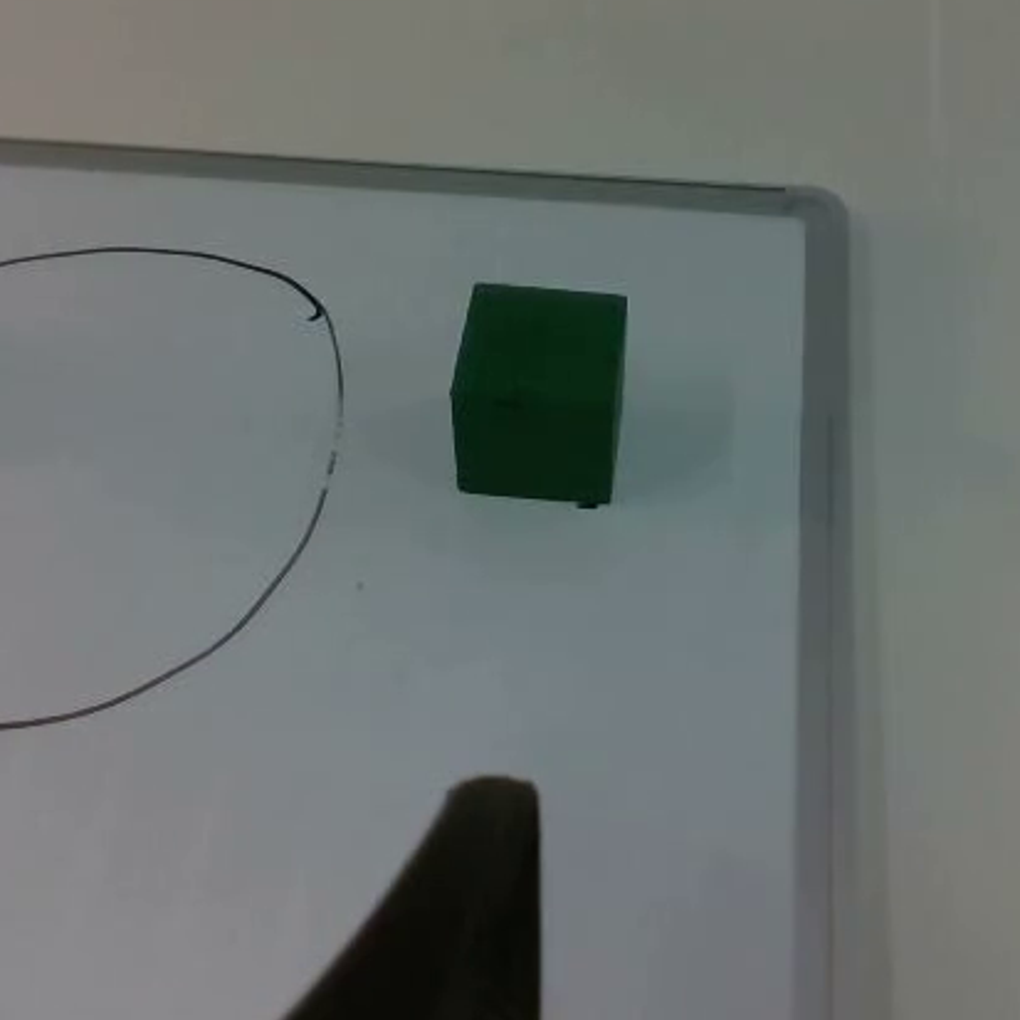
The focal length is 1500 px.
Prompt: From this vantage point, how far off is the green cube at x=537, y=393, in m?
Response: 0.448 m

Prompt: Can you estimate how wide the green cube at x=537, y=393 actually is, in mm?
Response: 50 mm

